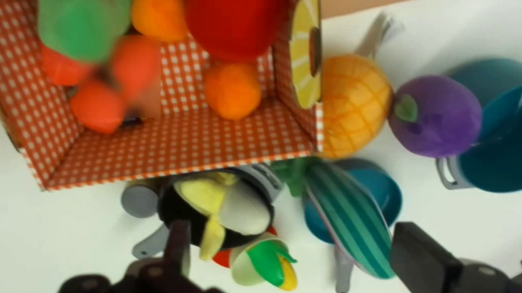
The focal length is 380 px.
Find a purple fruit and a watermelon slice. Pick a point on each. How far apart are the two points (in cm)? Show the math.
Purple fruit: pixel (436, 115), depth ≈ 30.9 cm
Watermelon slice: pixel (348, 221), depth ≈ 32.9 cm
Gap across the image ≈ 11.0 cm
Depth gap = 32.9 − 30.9 = 2.0 cm
Total distance = √(gap across the image² + depth gap²) = √(11.0² + 2.0²) = 11.2 cm
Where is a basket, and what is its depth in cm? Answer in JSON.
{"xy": [189, 147], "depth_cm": 36.0}
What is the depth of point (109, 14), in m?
0.294
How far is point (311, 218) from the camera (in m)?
0.459
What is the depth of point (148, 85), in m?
0.363
